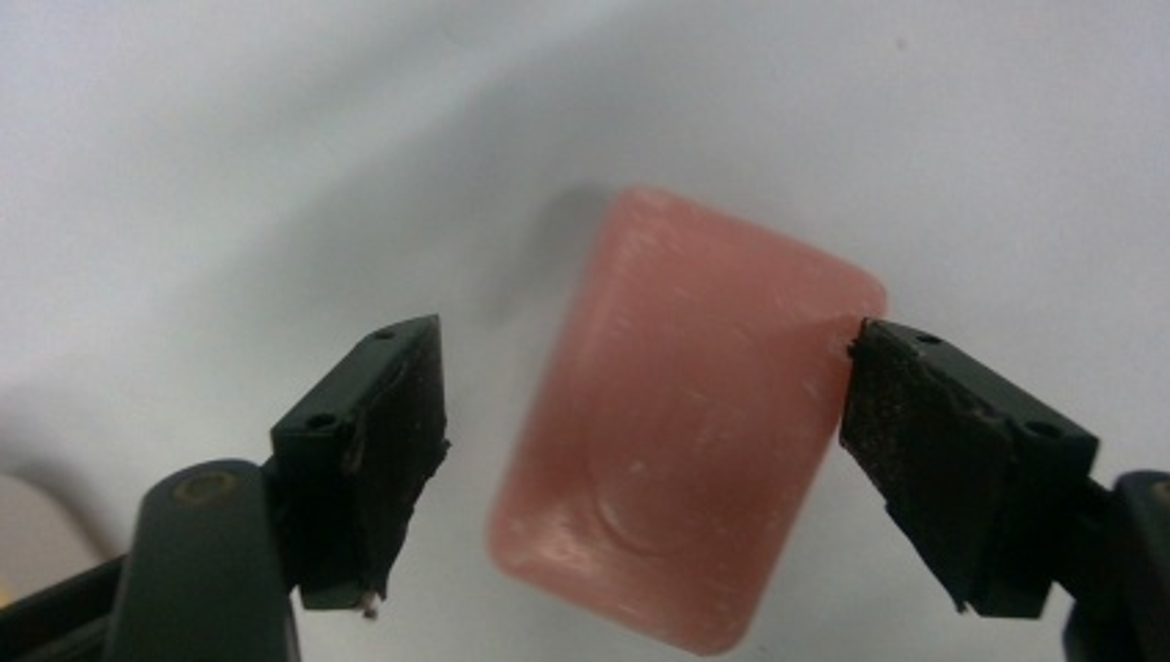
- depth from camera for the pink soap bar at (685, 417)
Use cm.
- ~10.5 cm.
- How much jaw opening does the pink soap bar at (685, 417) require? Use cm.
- ~5.0 cm.
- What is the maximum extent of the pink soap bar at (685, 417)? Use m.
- ~0.075 m.
